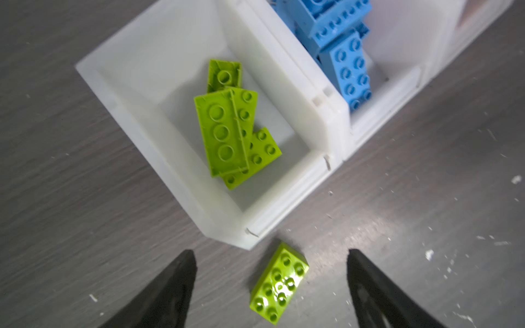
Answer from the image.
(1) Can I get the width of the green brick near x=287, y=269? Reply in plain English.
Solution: The green brick near x=287, y=269 is approximately 3.4 centimetres in width.
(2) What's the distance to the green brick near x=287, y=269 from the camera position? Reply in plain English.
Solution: The distance between the lens and the green brick near x=287, y=269 is 18.2 centimetres.
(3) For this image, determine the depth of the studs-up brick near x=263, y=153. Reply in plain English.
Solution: In camera coordinates, the studs-up brick near x=263, y=153 has a depth of 18.3 centimetres.
